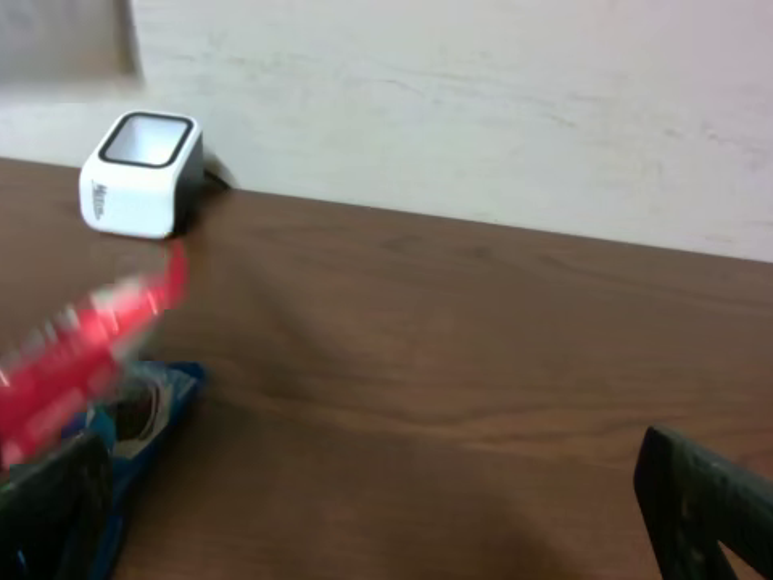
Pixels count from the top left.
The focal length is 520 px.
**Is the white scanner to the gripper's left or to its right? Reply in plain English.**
For alignment with the white scanner, the direction of travel is left.

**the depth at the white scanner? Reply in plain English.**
The white scanner lies at roughly 455 mm from the camera.

